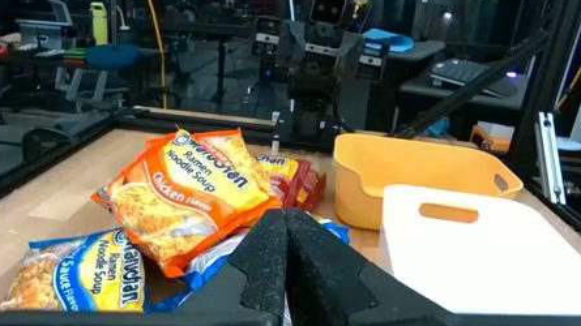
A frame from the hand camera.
What's the approach-axis offset to the orange packet from the fingertips in centimetres? 23.8
Side of the orange packet with respect to the end effector: left or right? left
